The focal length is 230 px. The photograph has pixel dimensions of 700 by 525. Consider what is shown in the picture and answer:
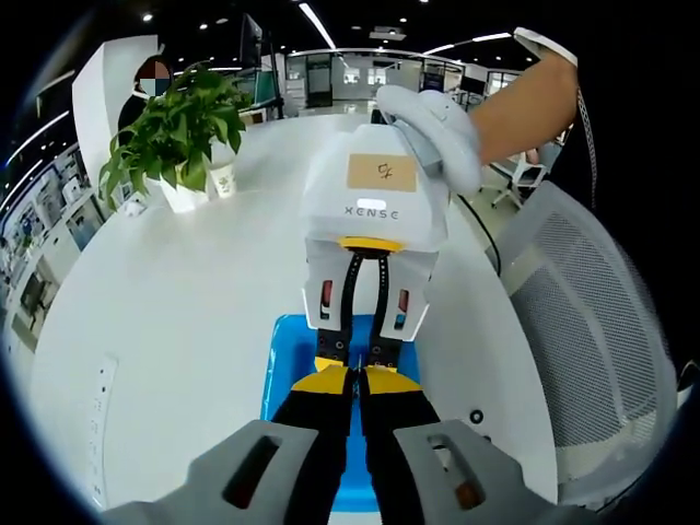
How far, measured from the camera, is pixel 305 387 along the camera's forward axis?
0.273ft

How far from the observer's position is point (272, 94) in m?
1.209

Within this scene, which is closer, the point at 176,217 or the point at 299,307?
the point at 299,307

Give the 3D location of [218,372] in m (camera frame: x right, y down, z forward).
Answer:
(-0.149, 0.119, 0.202)

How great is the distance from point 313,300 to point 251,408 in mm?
141

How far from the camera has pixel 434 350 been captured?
22.8 cm

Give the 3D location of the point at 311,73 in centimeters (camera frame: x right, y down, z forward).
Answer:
(-105.5, -469.6, 419.5)

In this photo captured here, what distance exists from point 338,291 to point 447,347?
0.514 ft

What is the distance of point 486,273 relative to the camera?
30.5 centimetres

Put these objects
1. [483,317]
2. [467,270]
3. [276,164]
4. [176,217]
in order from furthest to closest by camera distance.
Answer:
[276,164] → [176,217] → [467,270] → [483,317]

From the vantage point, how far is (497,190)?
6.908 ft

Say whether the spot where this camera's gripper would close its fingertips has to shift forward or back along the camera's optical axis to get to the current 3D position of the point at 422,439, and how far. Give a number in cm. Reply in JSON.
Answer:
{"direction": "back", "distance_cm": 6.7}

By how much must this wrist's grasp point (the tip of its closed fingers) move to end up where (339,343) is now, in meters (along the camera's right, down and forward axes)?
(-0.013, -0.004, 0.037)

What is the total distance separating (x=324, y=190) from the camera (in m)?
0.085

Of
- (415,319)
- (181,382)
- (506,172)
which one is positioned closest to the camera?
(415,319)

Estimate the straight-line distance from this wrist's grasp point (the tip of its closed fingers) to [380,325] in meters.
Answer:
0.039

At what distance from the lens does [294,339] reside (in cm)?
21.8

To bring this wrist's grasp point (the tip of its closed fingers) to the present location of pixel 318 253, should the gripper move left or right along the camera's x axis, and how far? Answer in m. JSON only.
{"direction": "left", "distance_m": 0.027}

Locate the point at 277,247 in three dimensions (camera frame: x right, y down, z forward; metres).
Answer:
(-0.119, -0.026, 0.346)

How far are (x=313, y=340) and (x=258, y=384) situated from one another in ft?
0.249

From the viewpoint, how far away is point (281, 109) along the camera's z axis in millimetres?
1328

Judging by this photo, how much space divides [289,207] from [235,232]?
116 millimetres

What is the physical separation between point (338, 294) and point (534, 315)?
0.294 meters

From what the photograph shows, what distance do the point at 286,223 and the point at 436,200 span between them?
1.122ft

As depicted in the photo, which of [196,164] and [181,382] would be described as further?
[196,164]

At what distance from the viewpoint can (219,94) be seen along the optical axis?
0.295 metres
